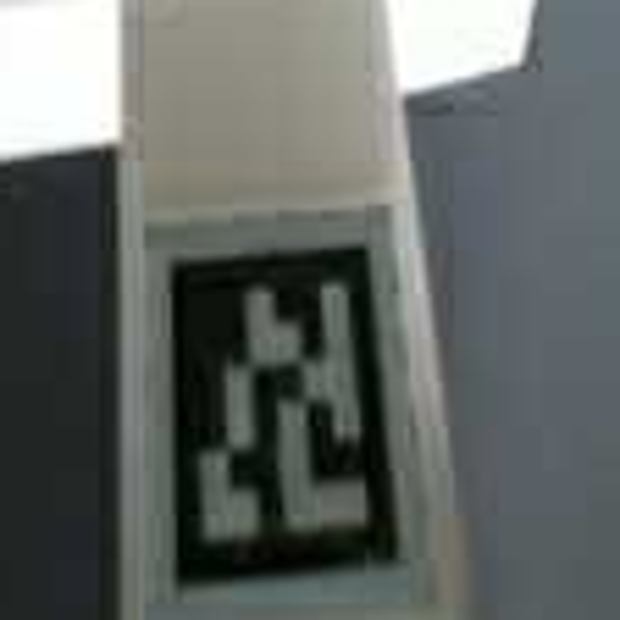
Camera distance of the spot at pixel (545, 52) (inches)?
8.3 in
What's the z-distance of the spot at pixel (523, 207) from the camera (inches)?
9.2 in
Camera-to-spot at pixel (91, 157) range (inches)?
8.0 in
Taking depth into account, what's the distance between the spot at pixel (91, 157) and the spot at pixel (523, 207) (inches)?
4.4 in
